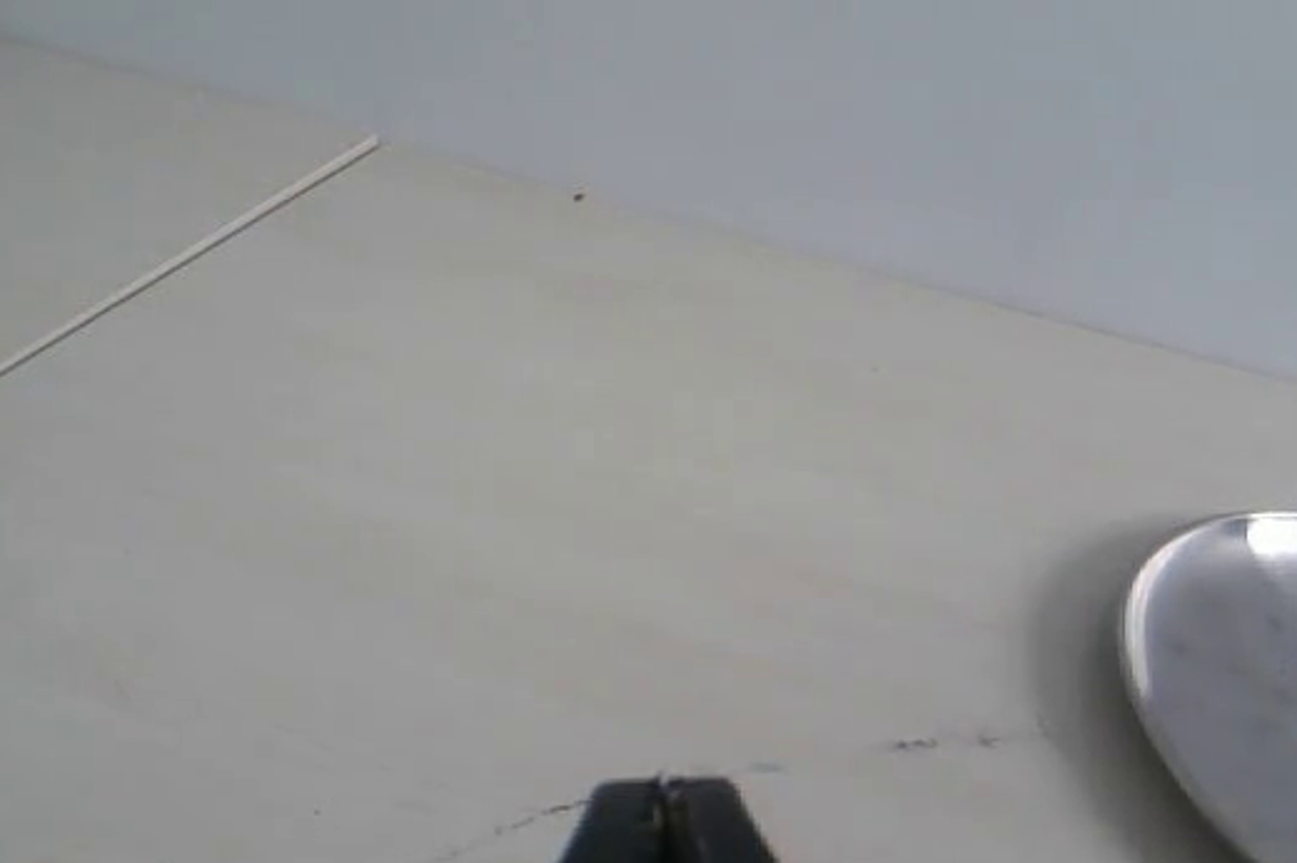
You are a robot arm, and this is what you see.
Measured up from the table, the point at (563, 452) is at 0 inches.
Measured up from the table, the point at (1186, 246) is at 2 inches.
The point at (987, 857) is 0 inches above the table.
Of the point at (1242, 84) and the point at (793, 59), the point at (793, 59) is lower.
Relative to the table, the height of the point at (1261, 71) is 5 inches.
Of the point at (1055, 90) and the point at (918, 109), the point at (1055, 90) is higher.
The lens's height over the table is 10 inches.
